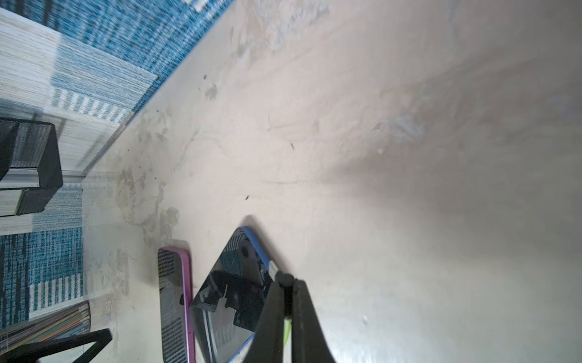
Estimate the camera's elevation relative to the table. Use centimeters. 13.5cm
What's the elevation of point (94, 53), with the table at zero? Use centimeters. 6.8cm
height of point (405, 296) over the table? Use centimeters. 0.0cm
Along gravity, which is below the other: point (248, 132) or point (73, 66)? point (248, 132)
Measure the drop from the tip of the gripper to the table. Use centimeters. 5.7cm
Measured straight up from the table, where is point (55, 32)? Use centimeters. 10.5cm
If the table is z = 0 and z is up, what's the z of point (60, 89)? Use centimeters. 8.9cm
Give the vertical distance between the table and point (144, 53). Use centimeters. 2.2cm
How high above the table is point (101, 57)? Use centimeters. 6.0cm
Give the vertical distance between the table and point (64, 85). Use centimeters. 8.5cm
